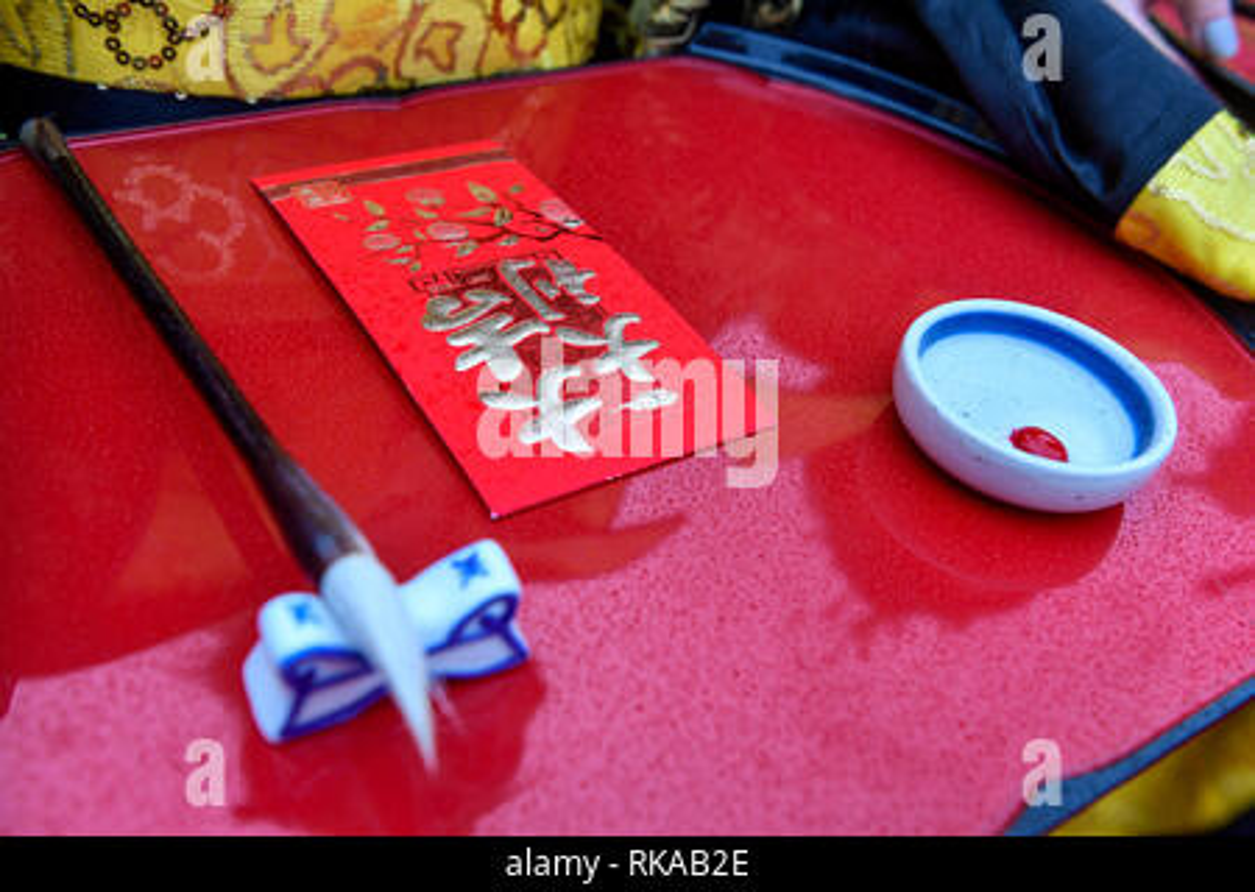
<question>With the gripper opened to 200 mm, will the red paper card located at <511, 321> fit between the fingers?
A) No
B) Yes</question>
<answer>B</answer>
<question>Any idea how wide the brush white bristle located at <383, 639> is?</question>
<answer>11 mm.</answer>
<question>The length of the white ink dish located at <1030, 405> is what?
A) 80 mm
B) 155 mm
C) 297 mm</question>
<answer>A</answer>
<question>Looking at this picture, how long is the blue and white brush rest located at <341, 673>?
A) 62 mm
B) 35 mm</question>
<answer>A</answer>
